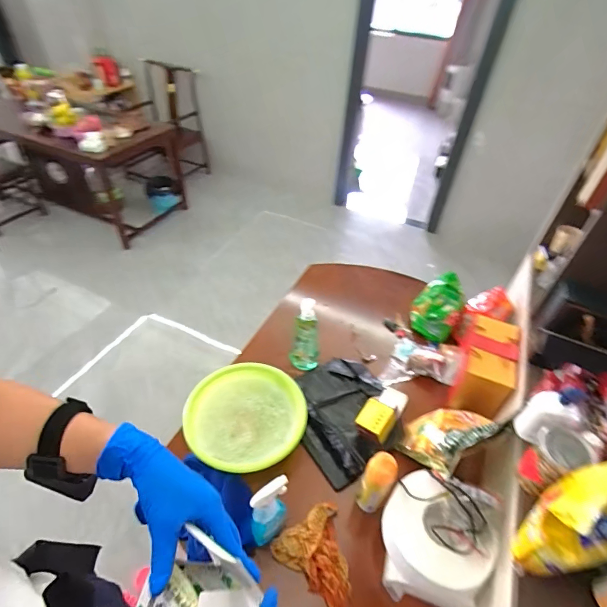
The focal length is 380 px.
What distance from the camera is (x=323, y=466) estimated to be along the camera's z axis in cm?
105.8

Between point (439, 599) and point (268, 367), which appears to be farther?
point (268, 367)

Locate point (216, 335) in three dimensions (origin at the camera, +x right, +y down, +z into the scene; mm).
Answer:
(-616, 226, 2678)

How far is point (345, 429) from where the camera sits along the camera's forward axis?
1127 millimetres

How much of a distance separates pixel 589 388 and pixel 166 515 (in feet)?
3.141

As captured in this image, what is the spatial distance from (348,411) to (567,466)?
0.600m

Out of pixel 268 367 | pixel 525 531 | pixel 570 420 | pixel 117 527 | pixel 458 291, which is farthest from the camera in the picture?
pixel 117 527

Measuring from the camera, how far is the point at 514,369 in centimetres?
108.6

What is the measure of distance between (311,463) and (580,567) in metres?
0.615

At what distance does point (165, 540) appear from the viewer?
1.135ft

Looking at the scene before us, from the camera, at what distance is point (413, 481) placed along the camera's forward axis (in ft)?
2.898

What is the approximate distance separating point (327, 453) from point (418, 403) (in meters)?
0.359

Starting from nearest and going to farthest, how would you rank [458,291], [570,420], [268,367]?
[570,420], [268,367], [458,291]

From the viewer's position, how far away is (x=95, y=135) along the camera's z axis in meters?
2.418

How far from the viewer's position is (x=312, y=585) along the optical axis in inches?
33.51

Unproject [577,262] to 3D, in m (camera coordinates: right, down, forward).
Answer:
(0.726, -0.109, 1.005)

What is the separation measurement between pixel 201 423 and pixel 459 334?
913 mm

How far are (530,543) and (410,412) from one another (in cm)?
56.5

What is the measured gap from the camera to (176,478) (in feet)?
1.252

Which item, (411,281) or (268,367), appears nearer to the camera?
(268,367)

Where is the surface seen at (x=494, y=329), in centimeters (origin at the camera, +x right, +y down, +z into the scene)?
(60.3, 8.2, 120.3)

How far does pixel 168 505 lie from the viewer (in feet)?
1.197
